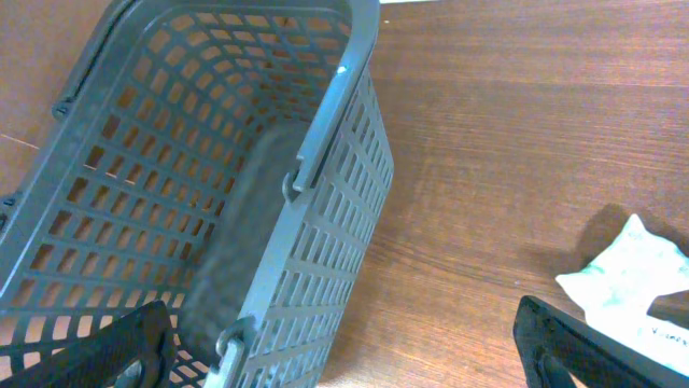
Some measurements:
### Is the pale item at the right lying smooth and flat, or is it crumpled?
Crumpled

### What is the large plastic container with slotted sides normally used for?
It is normally used for holding or carrying things such as laundry.

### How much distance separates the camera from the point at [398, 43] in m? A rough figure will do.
0.56 m

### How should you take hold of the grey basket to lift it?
Grip it firmly by its rim and keep it steady as you lift.

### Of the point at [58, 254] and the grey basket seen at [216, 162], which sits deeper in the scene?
the grey basket seen at [216, 162]

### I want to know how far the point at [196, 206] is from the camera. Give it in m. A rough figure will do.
0.50 m

